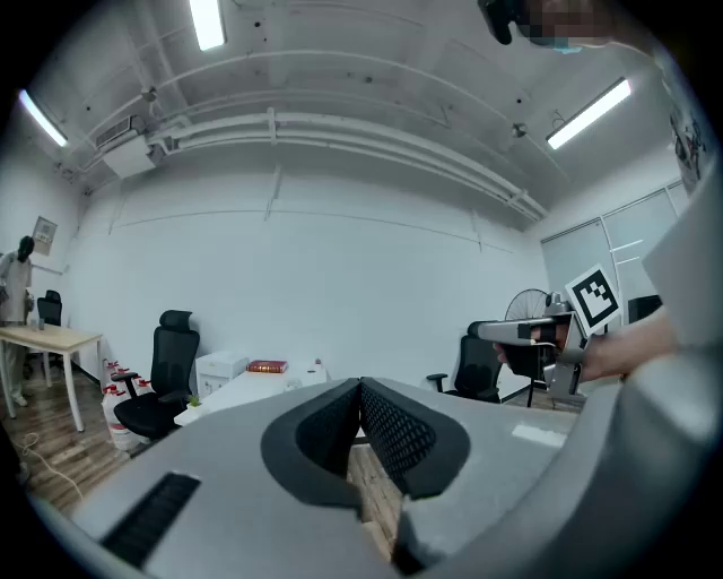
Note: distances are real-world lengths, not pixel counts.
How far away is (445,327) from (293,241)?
1.784 m

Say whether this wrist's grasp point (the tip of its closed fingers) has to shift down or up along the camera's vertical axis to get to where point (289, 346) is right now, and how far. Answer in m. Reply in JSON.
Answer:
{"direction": "down", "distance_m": 0.413}

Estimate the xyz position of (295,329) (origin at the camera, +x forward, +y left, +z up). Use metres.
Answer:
(1.371, 0.558, -0.326)

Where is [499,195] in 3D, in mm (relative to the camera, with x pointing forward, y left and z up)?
(1809, -1928, 1342)

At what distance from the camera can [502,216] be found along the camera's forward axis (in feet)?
7.932

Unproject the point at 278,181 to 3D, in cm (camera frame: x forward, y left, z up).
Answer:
(158.9, 91.7, 121.3)

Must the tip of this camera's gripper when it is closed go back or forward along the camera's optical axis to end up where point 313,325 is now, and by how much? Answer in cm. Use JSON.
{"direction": "forward", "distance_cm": 130.1}

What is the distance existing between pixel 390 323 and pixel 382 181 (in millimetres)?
1699

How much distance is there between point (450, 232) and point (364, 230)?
1.155 m

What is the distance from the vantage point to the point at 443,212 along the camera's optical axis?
6.681 feet

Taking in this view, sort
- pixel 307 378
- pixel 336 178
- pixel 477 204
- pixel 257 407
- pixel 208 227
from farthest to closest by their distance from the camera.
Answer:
pixel 477 204, pixel 336 178, pixel 208 227, pixel 307 378, pixel 257 407

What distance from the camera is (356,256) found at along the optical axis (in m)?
1.620

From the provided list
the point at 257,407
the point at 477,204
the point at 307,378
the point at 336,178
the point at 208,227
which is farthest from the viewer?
the point at 477,204

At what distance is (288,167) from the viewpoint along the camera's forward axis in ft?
5.407

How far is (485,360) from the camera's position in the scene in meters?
1.484

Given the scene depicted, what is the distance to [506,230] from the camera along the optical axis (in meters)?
2.379

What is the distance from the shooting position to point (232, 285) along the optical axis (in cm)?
130.8

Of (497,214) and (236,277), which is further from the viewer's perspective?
(497,214)

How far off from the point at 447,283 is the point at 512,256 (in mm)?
1672

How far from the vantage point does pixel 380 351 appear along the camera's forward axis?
1504 mm

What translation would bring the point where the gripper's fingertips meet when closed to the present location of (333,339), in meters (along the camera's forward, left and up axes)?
(1.316, 0.246, -0.366)

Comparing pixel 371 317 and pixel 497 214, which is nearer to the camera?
pixel 371 317

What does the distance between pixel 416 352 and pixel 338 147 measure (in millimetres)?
2194

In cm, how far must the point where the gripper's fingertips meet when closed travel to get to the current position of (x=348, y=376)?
146.1

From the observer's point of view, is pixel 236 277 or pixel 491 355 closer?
pixel 236 277

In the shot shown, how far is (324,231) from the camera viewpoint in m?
1.596

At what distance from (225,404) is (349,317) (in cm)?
110.0
